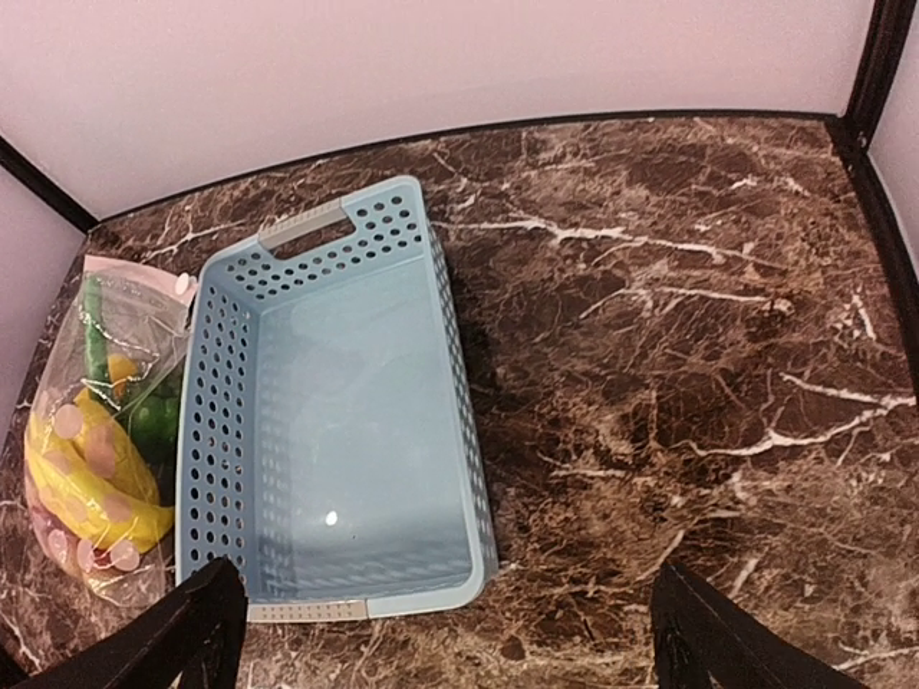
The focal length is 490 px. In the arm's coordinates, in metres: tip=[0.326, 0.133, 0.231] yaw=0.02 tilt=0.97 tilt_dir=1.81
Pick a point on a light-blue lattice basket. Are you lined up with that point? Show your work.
Light-blue lattice basket: pixel (330, 462)
Spot straight below the gripper: (553, 585)
Gap right in the image ≈ -0.162 m
Gap up in the image ≈ 0.093 m
Image right, in the arm's axes = (cos(yaw), sin(yaw)) = (cos(0.02), sin(0.02)) = (1.000, 0.020)
Image up, in the arm's axes = (-sin(yaw), cos(yaw)) = (-0.020, 1.000)
Move = gap right × image right + gap up × image up = -0.162 × (1.000, 0.020) + 0.093 × (-0.020, 1.000) = (-0.164, 0.090) m
New position = tip + move = (0.326, 0.133) + (-0.164, 0.090) = (0.162, 0.223) m
Distance to move = √((-0.164)² + 0.090²) = 0.187 m
Lined up (within 0.02 m)? 0.187 ≥ 0.02, so no
